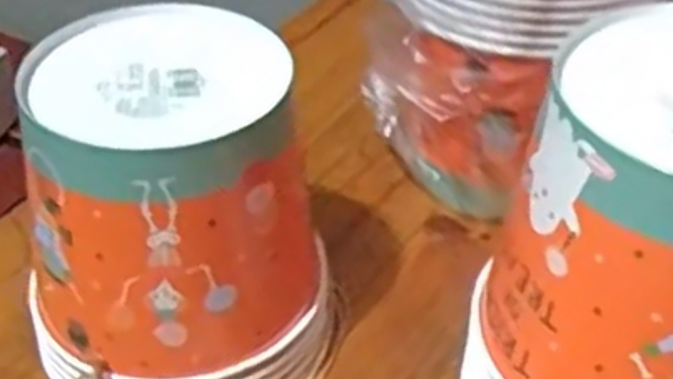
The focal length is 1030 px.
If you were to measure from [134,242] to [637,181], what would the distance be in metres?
0.228

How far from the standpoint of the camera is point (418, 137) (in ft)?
2.198

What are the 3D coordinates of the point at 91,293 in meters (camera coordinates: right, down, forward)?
(-0.119, 0.050, 0.499)

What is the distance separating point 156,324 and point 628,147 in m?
0.242

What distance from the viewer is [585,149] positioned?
37.8 centimetres

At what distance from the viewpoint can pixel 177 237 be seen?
1.559 ft

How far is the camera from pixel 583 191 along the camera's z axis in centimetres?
38.2

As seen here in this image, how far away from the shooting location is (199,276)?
49.0 cm

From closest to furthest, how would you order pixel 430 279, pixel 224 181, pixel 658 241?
pixel 658 241 < pixel 224 181 < pixel 430 279

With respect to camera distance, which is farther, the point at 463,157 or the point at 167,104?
the point at 463,157

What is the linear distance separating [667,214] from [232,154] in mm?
194

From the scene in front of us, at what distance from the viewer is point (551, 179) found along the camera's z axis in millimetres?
401

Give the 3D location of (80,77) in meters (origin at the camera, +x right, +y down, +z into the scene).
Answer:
(-0.125, -0.055, 0.507)

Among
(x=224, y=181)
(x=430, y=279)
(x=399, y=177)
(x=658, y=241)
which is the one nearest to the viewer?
(x=658, y=241)

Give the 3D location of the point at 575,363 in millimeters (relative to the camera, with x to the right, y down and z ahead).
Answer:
(96, 70, 414)

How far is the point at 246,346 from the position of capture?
1.728ft

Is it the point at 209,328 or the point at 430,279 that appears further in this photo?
the point at 430,279

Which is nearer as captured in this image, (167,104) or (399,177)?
(167,104)

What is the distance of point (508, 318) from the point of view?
444 millimetres

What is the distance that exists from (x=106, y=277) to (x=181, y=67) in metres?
0.110

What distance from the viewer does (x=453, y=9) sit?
0.575m

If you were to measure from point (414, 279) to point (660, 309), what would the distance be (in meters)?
0.265

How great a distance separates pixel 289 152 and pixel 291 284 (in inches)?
3.07
